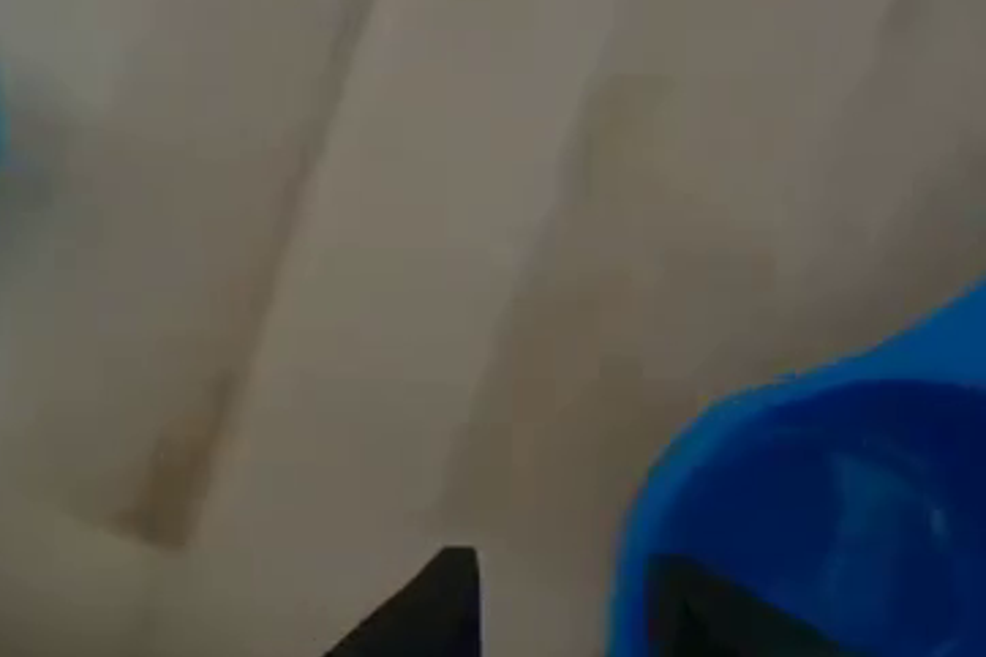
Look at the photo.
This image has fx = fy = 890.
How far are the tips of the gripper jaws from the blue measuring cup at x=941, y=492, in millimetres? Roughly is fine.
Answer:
Approximately 80 mm.
